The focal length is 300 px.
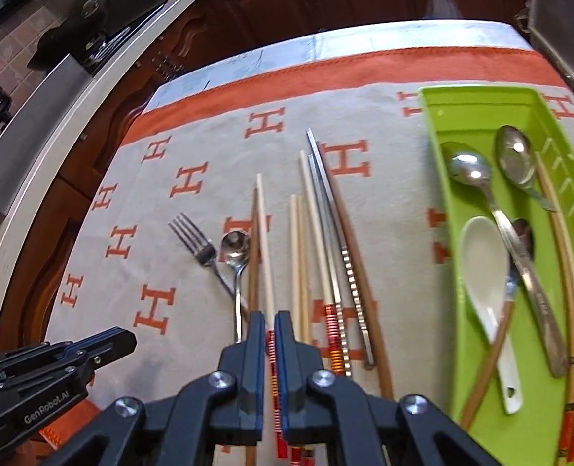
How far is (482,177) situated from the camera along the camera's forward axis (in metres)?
0.187

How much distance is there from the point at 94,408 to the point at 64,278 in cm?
20.6

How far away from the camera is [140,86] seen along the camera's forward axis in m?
0.580

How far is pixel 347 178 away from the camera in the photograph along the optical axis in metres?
0.251

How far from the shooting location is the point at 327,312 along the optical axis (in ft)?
0.649

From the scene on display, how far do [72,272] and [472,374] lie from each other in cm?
45.7

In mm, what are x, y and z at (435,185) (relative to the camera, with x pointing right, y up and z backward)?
(119, 38, -219)

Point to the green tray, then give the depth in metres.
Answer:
(433, 109), 0.221 metres

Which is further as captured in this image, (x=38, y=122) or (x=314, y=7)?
(x=314, y=7)

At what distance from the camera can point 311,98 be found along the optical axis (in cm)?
32.1

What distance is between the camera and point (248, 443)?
64 mm

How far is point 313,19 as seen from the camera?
83.4 centimetres

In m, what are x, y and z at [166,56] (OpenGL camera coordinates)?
(-0.307, 0.466, -0.647)

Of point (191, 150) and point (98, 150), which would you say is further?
point (98, 150)

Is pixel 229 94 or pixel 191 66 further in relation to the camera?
pixel 191 66

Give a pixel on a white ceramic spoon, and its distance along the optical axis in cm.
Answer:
(487, 267), 15.8 cm

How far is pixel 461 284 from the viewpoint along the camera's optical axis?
0.136m

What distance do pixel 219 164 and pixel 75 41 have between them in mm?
709

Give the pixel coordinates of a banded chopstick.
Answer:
[571, 296]

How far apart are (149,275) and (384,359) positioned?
231 millimetres
